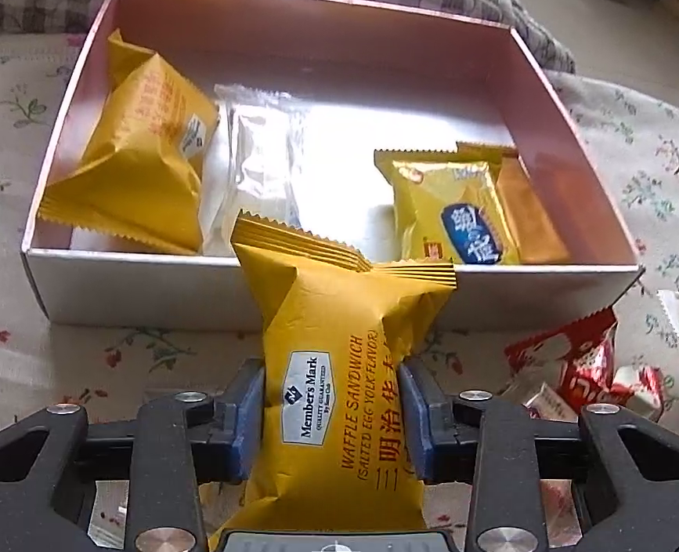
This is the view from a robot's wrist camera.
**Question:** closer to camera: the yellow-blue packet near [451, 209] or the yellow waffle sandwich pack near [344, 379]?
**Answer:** The yellow waffle sandwich pack.

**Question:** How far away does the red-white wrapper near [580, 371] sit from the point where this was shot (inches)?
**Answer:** 8.6in.

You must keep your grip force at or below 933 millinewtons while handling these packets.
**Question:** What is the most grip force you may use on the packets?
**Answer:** 933 millinewtons

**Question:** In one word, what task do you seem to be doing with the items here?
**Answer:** Sorting

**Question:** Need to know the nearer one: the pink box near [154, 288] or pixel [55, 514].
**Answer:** Pixel [55, 514].

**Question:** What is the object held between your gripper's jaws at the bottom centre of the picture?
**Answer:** A waffle sandwich packet

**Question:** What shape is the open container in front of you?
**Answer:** Rectangular, with low sides

